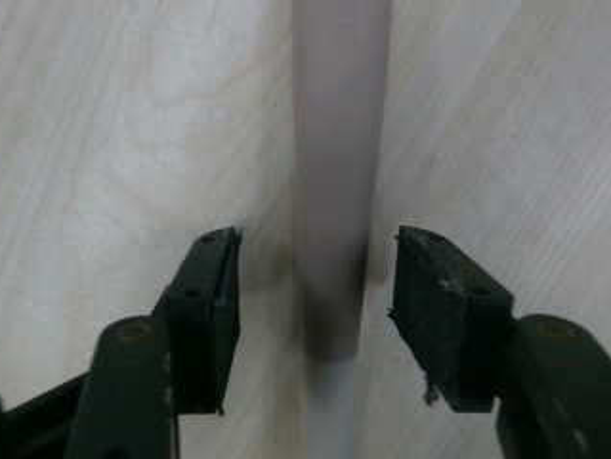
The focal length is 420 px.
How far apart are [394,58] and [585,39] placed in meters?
0.053

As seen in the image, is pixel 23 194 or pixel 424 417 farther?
pixel 424 417

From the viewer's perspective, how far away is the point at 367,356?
125 millimetres

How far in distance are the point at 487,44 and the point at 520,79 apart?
13 millimetres

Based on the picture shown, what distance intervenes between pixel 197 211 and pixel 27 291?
0.053 m

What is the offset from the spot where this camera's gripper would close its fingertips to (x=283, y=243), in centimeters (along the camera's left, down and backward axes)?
(1.0, -0.4, -0.3)

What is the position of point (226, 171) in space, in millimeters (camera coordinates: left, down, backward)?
(22, -16, -112)

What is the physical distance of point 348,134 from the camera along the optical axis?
83mm

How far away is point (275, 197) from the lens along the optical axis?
11.5 centimetres

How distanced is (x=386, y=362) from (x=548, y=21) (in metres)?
0.105

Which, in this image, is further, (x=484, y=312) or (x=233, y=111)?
(x=233, y=111)

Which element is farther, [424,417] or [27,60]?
[424,417]

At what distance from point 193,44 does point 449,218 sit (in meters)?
0.085

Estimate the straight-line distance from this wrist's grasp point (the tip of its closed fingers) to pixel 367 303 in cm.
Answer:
2.1

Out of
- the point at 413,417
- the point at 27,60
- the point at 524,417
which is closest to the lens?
the point at 524,417

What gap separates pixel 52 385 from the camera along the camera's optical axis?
0.385 ft

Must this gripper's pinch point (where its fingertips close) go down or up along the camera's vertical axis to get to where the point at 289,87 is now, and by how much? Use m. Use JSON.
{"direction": "up", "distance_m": 0.046}

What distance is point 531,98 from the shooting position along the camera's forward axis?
0.118 m

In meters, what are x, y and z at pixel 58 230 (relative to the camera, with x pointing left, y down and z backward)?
(0.068, 0.000, -0.110)

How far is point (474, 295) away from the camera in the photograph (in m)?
0.069

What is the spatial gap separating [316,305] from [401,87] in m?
0.063

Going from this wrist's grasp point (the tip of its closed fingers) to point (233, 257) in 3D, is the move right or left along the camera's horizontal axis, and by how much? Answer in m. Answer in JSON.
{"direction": "left", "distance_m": 0.020}

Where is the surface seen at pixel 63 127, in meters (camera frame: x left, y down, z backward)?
(0.064, -0.027, -0.106)

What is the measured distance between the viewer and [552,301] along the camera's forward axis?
0.420 feet

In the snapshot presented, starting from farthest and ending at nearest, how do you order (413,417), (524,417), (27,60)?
(413,417)
(27,60)
(524,417)

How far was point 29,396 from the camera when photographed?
0.384 feet

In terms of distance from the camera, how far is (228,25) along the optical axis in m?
0.107
